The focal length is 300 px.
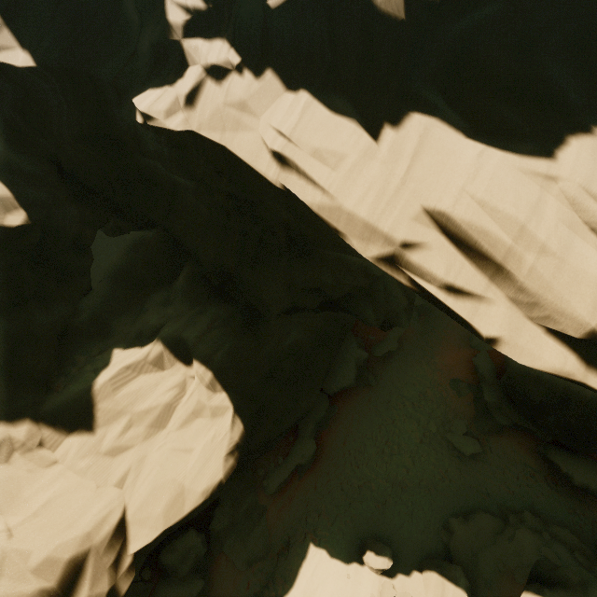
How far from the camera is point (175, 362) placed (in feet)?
39.7

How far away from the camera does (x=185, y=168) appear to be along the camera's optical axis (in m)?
10.6

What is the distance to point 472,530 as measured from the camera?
13.9m

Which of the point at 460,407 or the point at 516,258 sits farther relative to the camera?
the point at 460,407

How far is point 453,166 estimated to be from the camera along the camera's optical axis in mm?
6352

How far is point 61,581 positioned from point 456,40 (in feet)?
55.7

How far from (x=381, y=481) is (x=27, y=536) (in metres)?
14.3

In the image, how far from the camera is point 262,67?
27.6 feet

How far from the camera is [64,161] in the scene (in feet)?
41.3

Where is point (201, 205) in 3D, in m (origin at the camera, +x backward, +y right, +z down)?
(-13.21, -4.31, -4.11)

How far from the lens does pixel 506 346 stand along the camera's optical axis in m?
6.01

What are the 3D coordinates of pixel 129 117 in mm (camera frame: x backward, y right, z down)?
(-9539, -5410, -5798)

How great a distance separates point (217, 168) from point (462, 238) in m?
7.80

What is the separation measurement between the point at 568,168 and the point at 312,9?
264 inches

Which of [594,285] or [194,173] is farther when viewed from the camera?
[194,173]

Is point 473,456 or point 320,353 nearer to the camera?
point 320,353

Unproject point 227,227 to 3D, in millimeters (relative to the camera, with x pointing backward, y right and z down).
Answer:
(-12984, -3104, -3104)

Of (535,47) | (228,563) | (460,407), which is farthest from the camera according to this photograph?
(460,407)

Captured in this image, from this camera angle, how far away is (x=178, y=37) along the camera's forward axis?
9086mm

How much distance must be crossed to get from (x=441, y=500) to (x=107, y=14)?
2477cm

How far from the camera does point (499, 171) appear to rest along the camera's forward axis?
6.16 m

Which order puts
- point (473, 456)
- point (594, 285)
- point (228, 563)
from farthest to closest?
point (473, 456)
point (228, 563)
point (594, 285)

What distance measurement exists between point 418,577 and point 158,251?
58.6 ft
